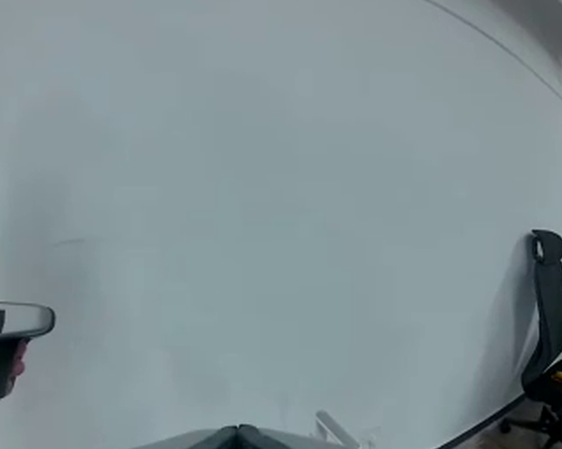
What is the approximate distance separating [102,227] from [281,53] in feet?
2.246

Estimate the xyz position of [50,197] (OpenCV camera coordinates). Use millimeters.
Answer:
(-562, -103, 532)

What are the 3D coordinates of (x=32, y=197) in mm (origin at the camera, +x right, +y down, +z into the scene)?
(-611, -110, 516)

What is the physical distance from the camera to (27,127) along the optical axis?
52.3 centimetres

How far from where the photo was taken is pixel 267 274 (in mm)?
695

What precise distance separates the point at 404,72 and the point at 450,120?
25.0cm

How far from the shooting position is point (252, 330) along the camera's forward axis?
0.667m

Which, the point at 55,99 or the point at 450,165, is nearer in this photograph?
the point at 55,99

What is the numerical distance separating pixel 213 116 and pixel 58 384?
2.753 ft

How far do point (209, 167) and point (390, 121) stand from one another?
0.597 m

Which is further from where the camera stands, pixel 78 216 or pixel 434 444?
pixel 434 444

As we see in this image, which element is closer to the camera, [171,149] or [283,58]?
[171,149]

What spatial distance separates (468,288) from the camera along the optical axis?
3.150ft

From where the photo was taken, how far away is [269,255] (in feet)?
2.298

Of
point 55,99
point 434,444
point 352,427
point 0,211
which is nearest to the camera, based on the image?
point 0,211

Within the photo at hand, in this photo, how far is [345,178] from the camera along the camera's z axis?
79.2cm

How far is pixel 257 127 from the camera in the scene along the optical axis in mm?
716

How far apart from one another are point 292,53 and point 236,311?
75.7 centimetres

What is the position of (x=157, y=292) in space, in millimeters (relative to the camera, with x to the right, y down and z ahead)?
(-307, 159, 597)

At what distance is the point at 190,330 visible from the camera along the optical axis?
24.17 inches

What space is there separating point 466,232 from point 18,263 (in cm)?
146.4

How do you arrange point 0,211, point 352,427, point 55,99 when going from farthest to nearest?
point 352,427, point 55,99, point 0,211

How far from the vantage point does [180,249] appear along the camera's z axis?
0.626 metres
